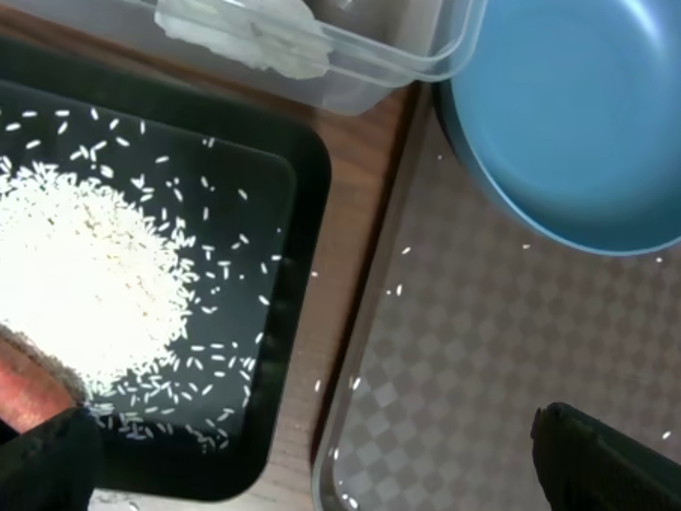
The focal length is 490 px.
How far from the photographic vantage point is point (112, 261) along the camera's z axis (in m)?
0.248

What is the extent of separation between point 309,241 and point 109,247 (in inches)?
4.12

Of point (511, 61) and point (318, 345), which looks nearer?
point (318, 345)

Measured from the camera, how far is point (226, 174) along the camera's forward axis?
0.266 m

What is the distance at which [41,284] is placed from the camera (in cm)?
23.9

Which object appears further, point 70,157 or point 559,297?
point 559,297

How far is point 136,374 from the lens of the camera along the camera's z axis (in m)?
0.251

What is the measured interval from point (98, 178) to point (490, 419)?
267 mm

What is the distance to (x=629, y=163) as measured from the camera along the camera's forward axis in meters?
0.328

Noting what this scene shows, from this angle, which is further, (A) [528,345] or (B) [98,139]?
(A) [528,345]

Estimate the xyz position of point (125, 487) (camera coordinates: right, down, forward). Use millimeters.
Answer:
(-101, 109, 223)

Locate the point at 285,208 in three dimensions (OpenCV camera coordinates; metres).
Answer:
(-0.032, -0.026, 0.275)

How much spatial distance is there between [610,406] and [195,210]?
0.294 m

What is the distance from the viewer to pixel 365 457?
0.285 m

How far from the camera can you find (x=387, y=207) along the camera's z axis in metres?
0.291

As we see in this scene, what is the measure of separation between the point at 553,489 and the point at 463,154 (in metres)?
0.214

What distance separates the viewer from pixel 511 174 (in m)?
0.310

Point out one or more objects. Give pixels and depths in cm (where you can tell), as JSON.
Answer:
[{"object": "shallow black tray", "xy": [277, 183], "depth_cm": 27.4}, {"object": "large dark blue bowl", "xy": [603, 109], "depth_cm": 33.0}, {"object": "dark brown serving tray", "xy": [506, 386], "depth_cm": 31.1}, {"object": "clear plastic tub", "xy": [413, 62]}]
